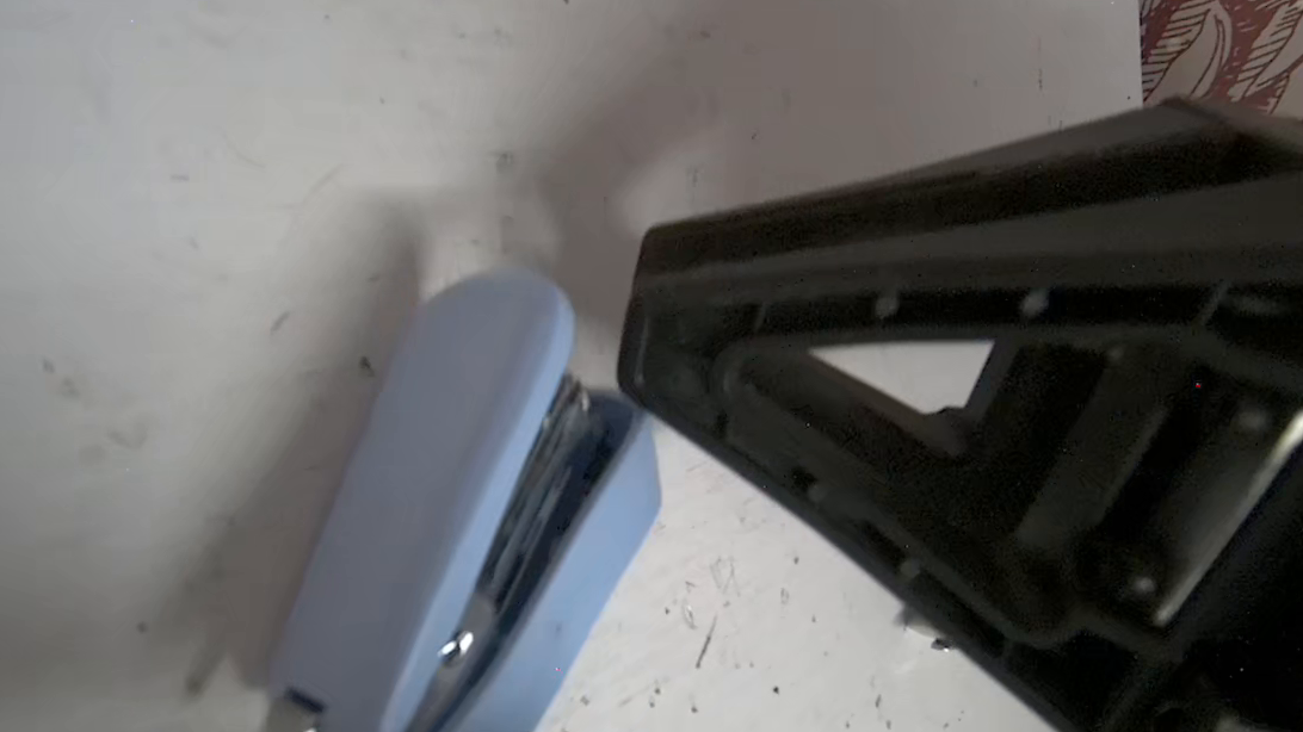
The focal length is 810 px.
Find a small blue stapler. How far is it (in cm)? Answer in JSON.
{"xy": [494, 509], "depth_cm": 9.2}
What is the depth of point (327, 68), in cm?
10.1
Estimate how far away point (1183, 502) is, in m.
0.09
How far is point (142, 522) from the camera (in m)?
0.09
